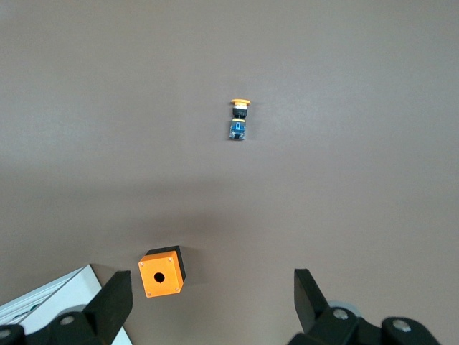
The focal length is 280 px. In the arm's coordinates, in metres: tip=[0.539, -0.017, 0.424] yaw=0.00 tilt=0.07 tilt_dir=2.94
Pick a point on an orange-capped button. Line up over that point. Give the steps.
Orange-capped button: at (238, 118)
Going straight down, the gripper lands at: (237, 181)
Gap right in the image ≈ 0.005 m
Gap up in the image ≈ 0.127 m
Image right, in the arm's axes = (cos(yaw), sin(yaw)) = (cos(0.00), sin(0.00)) = (1.000, 0.000)
Image up, in the arm's axes = (-sin(yaw), cos(yaw)) = (0.000, 1.000)
Move = gap right × image right + gap up × image up = 0.005 × (1.000, 0.000) + 0.127 × (0.000, 1.000) = (0.005, 0.127) m
New position = tip + move = (0.539, -0.017) + (0.005, 0.127) = (0.544, 0.110) m
Distance to move = √(0.005² + 0.127²) = 0.127 m
Lined up to begin with (within 0.02 m)? 0.127 ≥ 0.02, so no
